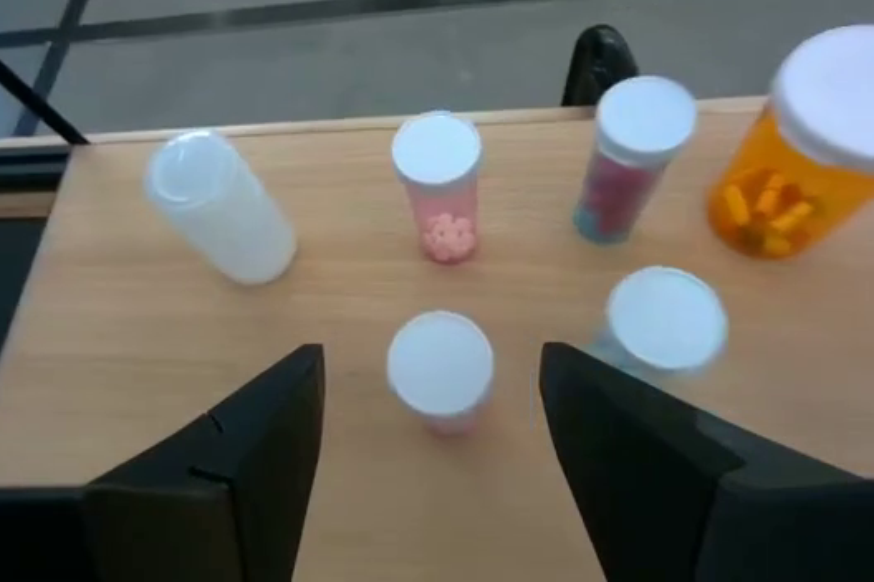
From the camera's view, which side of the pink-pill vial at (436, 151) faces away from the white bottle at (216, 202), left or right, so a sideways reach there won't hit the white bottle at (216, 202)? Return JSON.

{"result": "right"}

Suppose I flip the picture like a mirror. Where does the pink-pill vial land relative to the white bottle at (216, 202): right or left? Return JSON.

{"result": "left"}

